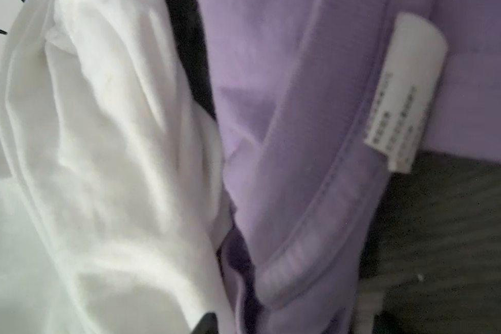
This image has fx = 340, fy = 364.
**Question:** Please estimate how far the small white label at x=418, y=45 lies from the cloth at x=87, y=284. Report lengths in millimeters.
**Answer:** 117

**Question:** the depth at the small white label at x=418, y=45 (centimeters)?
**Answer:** 6.4

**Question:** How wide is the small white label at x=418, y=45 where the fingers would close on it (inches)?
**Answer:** 0.4

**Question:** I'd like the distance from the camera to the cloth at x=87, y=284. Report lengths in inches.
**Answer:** 4.3

